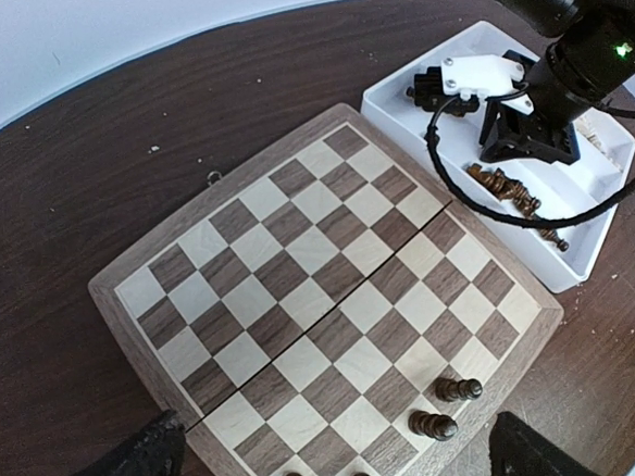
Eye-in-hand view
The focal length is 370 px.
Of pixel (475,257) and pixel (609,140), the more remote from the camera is pixel (609,140).
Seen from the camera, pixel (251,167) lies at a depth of 12.1 in.
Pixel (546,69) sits 8.6 in from the camera.
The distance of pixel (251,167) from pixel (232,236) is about 2.6 in.
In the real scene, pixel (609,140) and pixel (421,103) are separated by 12.4 in, point to point.
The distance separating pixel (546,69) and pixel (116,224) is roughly 15.2 in.
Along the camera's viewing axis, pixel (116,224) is 12.1 in out.
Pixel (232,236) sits 11.0 in from the camera.
